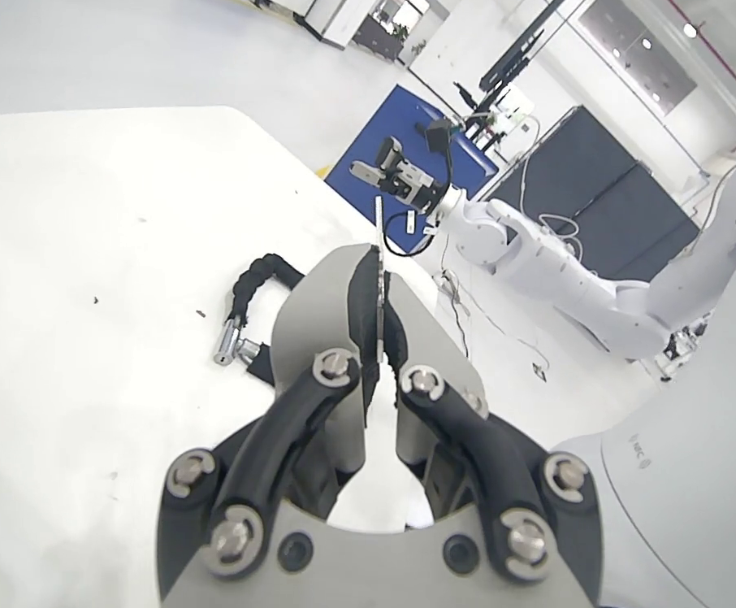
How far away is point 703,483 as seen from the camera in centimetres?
30.6

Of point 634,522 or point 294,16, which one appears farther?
point 294,16

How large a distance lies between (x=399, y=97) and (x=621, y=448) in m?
1.16

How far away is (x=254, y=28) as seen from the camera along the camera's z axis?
3.91 metres

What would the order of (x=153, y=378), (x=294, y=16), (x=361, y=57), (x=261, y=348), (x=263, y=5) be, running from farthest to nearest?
(x=361, y=57)
(x=294, y=16)
(x=263, y=5)
(x=261, y=348)
(x=153, y=378)

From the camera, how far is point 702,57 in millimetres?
4927

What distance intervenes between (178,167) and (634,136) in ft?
22.98

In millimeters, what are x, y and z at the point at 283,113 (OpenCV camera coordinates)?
(-639, -1427, 2831)

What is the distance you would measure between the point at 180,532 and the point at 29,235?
1.289ft

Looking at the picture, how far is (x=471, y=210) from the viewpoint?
0.61 m

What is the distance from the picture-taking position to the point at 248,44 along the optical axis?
133.03 inches

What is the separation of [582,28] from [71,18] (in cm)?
627.1

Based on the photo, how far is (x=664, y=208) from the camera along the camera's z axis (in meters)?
3.58

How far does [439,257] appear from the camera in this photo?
116.74 inches

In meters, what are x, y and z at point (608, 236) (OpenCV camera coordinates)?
(2.501, -0.691, 3.879)

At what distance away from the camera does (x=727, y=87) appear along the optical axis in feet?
16.40

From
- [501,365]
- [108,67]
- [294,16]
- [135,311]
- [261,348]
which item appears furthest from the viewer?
[294,16]

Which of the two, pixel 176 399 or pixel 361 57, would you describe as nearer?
pixel 176 399

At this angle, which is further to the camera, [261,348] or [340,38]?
[340,38]

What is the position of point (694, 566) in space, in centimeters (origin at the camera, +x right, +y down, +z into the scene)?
(26.9, 21.8, 30.2)

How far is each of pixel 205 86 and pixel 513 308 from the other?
282.5 centimetres

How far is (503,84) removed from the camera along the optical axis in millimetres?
2492

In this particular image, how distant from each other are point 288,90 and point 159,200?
328.8cm
